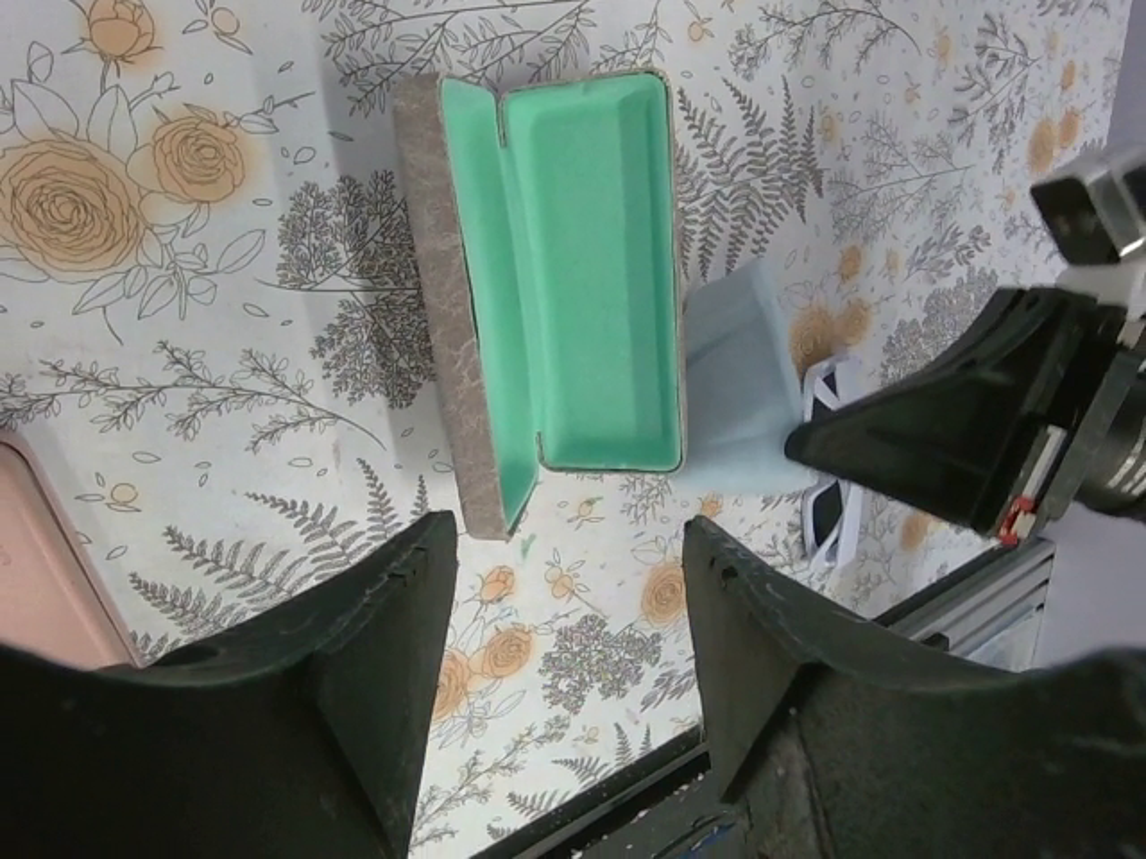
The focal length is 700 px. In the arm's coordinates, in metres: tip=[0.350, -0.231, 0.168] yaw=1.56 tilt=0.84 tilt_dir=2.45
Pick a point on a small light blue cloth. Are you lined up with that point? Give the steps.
Small light blue cloth: at (745, 401)
Where the gripper would land if it went straight down: (343, 402)
Gap right in the image ≈ 0.165 m
Gap up in the image ≈ -0.008 m
Image right, in the arm's axes = (cos(yaw), sin(yaw)) = (cos(1.56), sin(1.56)) = (0.011, 1.000)
Image up, in the arm's axes = (-sin(yaw), cos(yaw)) = (-1.000, 0.011)
Move = gap right × image right + gap up × image up = 0.165 × (0.011, 1.000) + (-0.008) × (-1.000, 0.011) = (0.010, 0.165) m
New position = tip + move = (0.350, -0.231) + (0.010, 0.165) = (0.360, -0.066) m
Distance to move = √(0.010² + 0.165²) = 0.165 m
Lined up (within 0.02 m)? 0.165 ≥ 0.02, so no
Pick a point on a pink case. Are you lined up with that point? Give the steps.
Pink case: at (58, 616)
Where the gripper would land if it went straight down: (343, 402)
Gap right in the image ≈ -0.097 m
Gap up in the image ≈ -0.049 m
Image right, in the arm's axes = (cos(yaw), sin(yaw)) = (cos(1.56), sin(1.56)) = (0.011, 1.000)
Image up, in the arm's axes = (-sin(yaw), cos(yaw)) = (-1.000, 0.011)
Move = gap right × image right + gap up × image up = -0.097 × (0.011, 1.000) + (-0.049) × (-1.000, 0.011) = (0.048, -0.098) m
New position = tip + move = (0.350, -0.231) + (0.048, -0.098) = (0.398, -0.329) m
Distance to move = √(0.048² + (-0.098)²) = 0.109 m
Lined up (within 0.02 m)? 0.109 ≥ 0.02, so no
